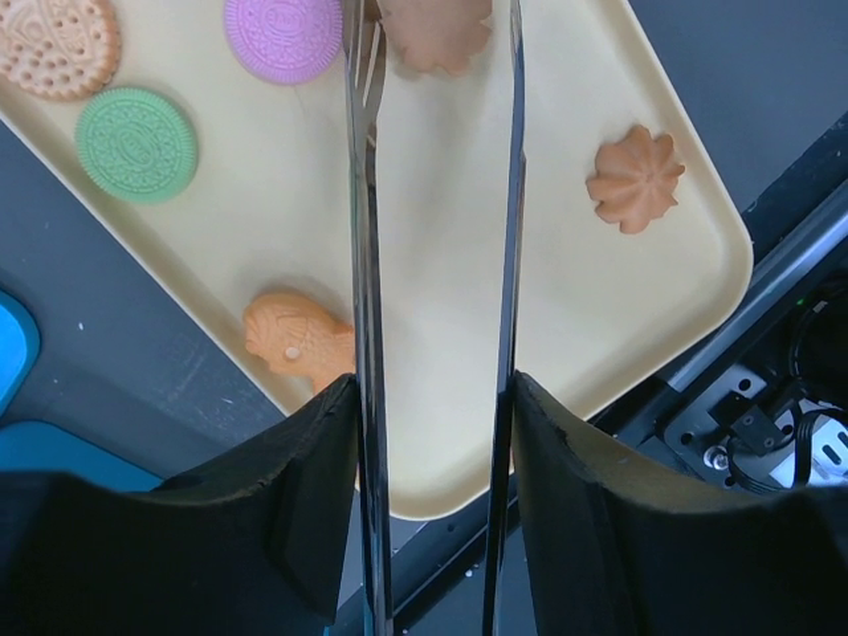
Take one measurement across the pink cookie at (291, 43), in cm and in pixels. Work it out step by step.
Real size: about 4.3 cm
Edge pixels: (229, 43), (341, 43)
Size in the image = 341 - 229 = 112 px
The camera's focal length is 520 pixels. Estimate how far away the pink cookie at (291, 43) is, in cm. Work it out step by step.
Distance = focal length * real size / size in the image = 520 * 4.3 / 112 = 20.0 cm
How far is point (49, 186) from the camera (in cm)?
21.2
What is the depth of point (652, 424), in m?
0.28
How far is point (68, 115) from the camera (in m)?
0.20
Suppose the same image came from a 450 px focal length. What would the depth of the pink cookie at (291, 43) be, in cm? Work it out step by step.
Distance = focal length * real size / size in the image = 450 * 4.3 / 112 = 17.3 cm
